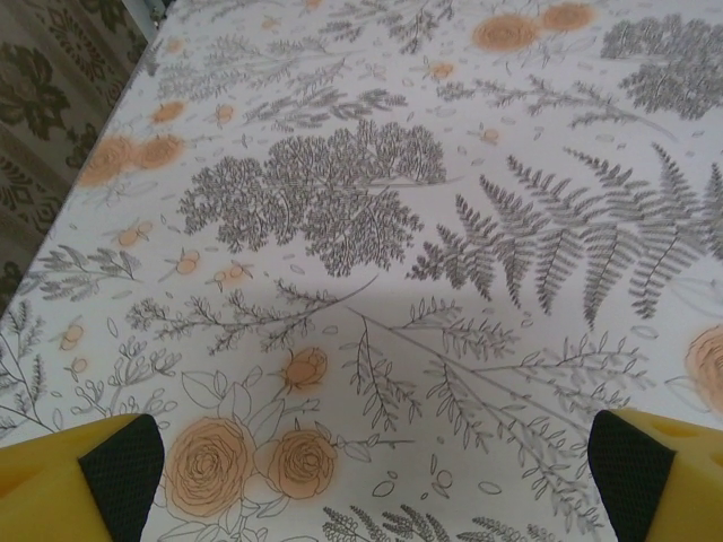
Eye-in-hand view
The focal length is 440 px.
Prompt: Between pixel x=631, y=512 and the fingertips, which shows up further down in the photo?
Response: Pixel x=631, y=512

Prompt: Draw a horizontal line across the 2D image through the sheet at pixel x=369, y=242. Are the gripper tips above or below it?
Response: Below

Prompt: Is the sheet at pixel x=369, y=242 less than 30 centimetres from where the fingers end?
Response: Yes

